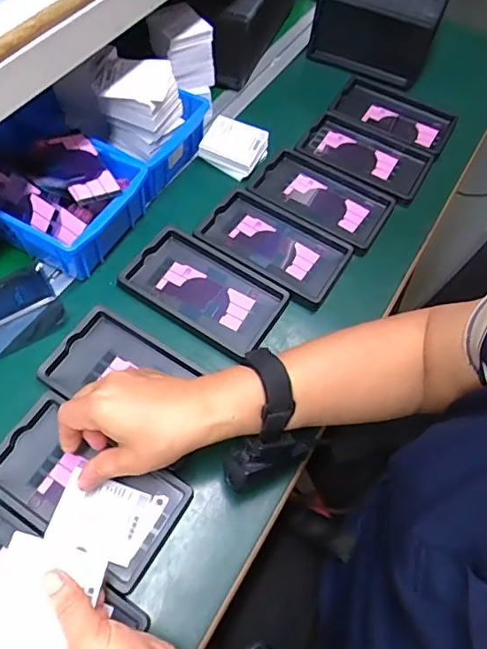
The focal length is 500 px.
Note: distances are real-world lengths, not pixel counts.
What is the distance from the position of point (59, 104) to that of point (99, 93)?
4.54 inches

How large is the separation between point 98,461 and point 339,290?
0.365 m

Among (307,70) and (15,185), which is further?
(307,70)

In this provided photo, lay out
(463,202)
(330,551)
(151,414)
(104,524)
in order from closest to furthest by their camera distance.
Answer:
(151,414)
(104,524)
(330,551)
(463,202)

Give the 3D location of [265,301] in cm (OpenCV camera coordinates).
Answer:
(2.3, -2.5, 52.8)

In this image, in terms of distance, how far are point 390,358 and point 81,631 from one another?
28.1cm

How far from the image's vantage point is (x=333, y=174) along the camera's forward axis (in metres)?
0.614

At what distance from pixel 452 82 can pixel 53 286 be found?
2.087 feet

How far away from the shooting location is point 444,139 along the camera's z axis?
660 mm

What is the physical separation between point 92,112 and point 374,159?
0.358 metres

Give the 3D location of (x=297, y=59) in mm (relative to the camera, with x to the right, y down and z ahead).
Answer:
(84, -407, 755)

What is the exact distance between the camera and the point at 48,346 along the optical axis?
0.477m

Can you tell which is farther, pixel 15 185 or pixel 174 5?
pixel 174 5

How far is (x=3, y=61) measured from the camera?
0.364m

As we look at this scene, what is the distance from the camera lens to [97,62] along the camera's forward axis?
54.2cm

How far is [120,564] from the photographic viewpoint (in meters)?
0.396

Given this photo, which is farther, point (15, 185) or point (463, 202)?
point (463, 202)

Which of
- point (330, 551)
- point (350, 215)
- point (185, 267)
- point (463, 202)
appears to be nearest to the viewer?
point (330, 551)

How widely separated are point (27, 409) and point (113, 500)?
0.114 m

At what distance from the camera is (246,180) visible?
1.981 feet

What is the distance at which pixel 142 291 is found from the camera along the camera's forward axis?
0.508 meters

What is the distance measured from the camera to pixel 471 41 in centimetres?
71.1

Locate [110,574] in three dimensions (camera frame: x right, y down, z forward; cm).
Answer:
(-10.3, 19.2, 38.9)
